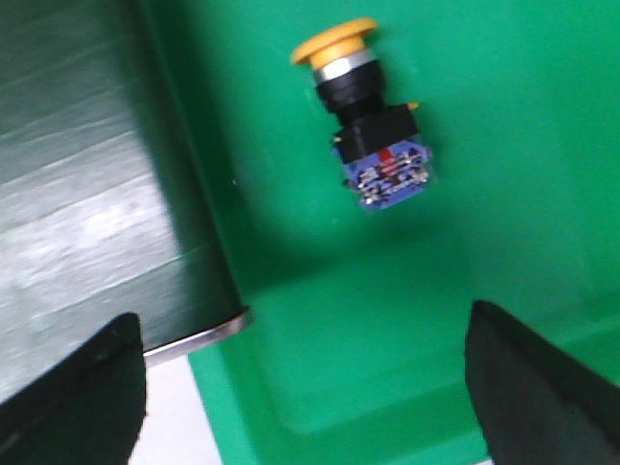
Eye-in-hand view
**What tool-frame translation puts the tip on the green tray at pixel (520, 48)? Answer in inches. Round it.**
right: 4 inches, then up: 2 inches, then forward: 7 inches

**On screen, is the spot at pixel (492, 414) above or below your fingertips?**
below

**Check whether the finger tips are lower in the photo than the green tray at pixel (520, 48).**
yes

